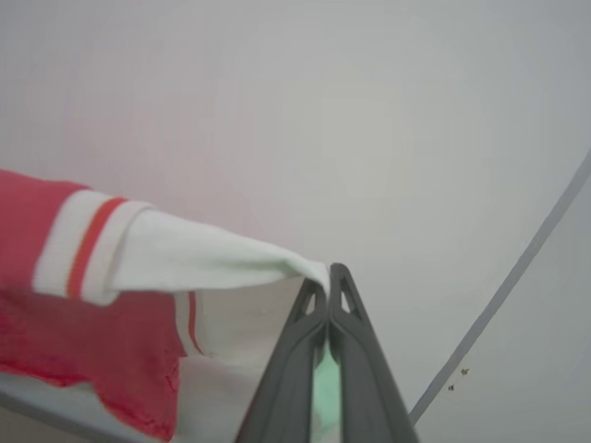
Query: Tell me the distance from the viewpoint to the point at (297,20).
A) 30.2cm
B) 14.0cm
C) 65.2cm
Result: A
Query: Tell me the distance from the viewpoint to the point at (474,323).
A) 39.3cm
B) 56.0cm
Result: A
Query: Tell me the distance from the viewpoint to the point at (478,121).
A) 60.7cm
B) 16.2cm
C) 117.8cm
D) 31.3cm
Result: D
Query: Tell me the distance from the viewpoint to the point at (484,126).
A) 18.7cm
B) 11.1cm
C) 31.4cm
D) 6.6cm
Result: C
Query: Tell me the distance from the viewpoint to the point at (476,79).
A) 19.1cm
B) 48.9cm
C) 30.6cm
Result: C
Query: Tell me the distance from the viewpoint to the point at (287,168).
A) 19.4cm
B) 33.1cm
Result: B
